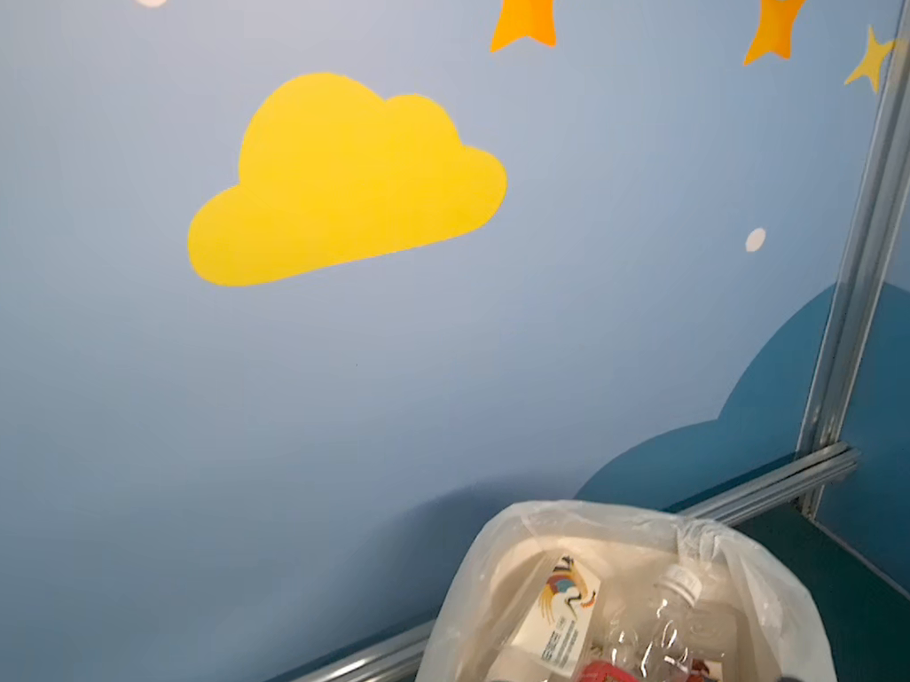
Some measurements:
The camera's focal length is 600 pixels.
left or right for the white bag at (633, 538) Right.
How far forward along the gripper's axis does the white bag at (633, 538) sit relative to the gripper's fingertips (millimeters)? 285 millimeters.
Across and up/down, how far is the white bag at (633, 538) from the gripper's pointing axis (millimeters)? 133 millimeters right, 249 millimeters down.
